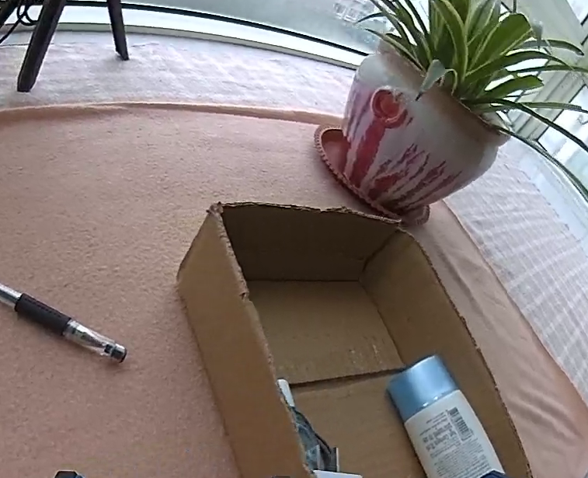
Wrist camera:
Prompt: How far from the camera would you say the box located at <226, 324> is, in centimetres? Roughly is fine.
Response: About 23 cm

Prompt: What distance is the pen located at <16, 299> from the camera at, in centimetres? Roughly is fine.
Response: About 22 cm

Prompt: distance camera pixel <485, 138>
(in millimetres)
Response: About 418 mm

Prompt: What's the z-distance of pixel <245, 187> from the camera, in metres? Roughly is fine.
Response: About 0.40 m

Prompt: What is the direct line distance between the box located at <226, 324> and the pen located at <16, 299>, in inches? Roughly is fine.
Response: About 4 in

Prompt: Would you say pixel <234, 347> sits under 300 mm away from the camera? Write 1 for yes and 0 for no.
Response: 1

